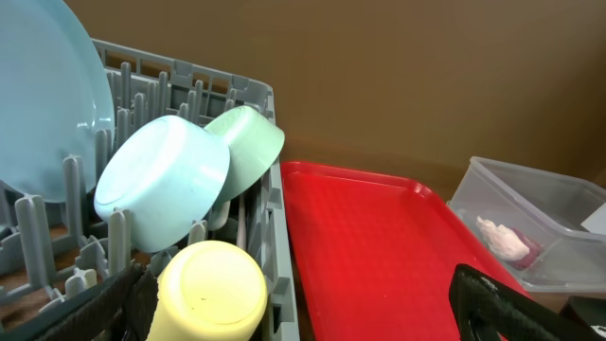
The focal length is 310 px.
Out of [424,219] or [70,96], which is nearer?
[70,96]

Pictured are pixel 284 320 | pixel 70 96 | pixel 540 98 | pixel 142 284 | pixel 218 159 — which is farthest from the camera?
pixel 540 98

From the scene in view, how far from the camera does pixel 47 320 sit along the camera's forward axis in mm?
61

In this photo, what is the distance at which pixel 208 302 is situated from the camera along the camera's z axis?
0.148 metres

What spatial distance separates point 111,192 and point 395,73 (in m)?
0.533

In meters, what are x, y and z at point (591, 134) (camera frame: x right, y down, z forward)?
(0.719, -0.093, 0.760)

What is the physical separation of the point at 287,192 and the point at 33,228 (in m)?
0.283

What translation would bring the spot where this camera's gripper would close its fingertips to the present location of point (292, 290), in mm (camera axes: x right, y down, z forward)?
(-6, 35, 81)

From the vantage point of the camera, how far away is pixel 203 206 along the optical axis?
8.98 inches

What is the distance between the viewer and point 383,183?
0.540 meters

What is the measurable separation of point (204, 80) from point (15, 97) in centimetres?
29.2

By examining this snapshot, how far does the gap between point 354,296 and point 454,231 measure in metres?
0.248

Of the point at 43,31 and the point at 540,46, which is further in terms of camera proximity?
the point at 540,46

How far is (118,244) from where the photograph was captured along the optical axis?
21.4 centimetres

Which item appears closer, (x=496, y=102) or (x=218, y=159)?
(x=218, y=159)

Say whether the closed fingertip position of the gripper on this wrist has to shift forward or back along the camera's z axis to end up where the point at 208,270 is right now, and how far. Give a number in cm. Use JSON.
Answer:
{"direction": "forward", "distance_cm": 6.5}

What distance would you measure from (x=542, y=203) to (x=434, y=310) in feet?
1.435

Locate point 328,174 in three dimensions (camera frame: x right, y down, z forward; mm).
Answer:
(41, 6, 510)

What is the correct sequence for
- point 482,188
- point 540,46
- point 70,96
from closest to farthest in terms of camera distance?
1. point 70,96
2. point 482,188
3. point 540,46

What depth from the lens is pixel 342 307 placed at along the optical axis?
0.977 ft

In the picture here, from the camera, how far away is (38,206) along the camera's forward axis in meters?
0.194

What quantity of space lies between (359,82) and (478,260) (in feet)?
1.209

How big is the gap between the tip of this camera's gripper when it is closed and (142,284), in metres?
0.046

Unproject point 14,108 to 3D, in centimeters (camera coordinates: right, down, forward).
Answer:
(-23.0, -5.0, 24.2)

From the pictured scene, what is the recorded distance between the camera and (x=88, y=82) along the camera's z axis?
1.047 ft

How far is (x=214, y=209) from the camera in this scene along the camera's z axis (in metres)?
0.289

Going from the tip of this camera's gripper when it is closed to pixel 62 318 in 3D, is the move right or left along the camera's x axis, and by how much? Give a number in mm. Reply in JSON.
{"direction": "left", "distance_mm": 48}
